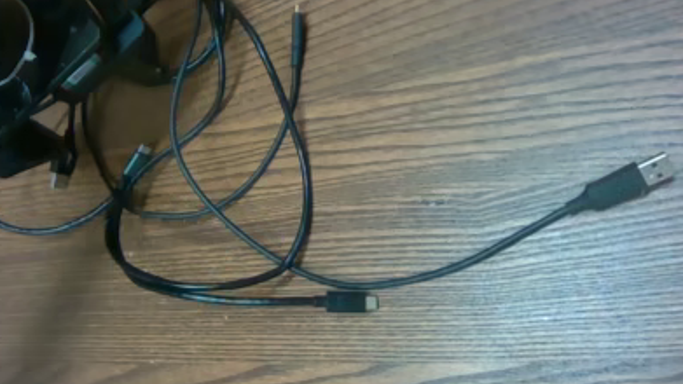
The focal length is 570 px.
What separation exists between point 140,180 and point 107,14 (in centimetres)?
12.1

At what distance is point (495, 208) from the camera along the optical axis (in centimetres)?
30.4

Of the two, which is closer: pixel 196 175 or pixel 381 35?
pixel 381 35

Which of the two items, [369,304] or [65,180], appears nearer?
[369,304]

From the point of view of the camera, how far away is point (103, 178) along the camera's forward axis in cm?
43.4

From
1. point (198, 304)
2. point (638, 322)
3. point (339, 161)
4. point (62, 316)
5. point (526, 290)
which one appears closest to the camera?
point (638, 322)

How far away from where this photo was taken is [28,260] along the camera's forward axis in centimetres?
45.8

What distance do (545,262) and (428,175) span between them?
80 mm

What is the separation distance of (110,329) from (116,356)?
0.83 inches

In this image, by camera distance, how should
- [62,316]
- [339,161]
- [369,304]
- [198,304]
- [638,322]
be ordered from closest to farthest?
[638,322] → [369,304] → [339,161] → [198,304] → [62,316]

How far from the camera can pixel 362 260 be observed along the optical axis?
1.085 feet

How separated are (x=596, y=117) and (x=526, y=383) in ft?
0.456

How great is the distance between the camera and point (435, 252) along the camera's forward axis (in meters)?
0.313

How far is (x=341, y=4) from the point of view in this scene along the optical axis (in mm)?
377

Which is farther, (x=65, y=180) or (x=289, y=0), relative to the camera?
(x=65, y=180)

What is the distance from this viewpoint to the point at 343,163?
350mm

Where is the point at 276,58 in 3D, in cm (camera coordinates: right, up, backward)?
(-4.4, 9.0, -39.0)

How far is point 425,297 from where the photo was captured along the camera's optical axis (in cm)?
31.0

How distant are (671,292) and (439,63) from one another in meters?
0.173

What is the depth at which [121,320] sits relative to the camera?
401 millimetres

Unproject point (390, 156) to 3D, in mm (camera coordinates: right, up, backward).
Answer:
(29, 21, -338)

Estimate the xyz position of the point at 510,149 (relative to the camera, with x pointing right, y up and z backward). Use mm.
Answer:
(91, 23, -308)

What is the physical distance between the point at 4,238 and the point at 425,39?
386 millimetres
